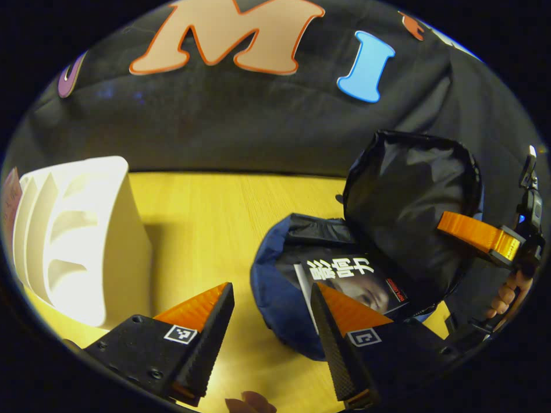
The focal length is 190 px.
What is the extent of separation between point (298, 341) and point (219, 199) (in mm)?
362

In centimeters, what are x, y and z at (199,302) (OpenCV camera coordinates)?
(-5.0, 7.1, 10.0)

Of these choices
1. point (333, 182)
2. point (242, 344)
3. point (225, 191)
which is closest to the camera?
point (242, 344)

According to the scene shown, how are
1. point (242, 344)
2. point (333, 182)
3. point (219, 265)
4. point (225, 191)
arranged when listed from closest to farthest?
point (242, 344)
point (219, 265)
point (225, 191)
point (333, 182)

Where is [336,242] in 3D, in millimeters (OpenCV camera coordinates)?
(120, 80, 344)

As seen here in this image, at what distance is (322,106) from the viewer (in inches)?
14.75

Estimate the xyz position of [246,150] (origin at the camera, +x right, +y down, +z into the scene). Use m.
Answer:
(-0.069, -0.151, 0.418)

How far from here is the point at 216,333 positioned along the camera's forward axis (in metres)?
0.079

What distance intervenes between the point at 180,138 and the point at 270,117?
0.202m

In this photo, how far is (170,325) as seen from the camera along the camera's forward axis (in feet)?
0.203

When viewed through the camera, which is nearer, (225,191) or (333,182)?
(225,191)

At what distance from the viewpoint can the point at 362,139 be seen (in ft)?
1.595

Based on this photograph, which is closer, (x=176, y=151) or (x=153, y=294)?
(x=153, y=294)

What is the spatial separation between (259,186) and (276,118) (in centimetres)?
20.5

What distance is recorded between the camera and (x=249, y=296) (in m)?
0.273

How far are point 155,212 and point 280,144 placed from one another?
34.4 centimetres

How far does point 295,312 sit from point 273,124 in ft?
1.364

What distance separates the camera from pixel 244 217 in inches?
15.76

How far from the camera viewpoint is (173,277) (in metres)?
0.260

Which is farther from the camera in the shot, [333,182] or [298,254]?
[333,182]

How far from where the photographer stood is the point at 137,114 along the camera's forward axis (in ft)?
0.828

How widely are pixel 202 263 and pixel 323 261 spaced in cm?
21.5

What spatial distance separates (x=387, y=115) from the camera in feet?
1.426
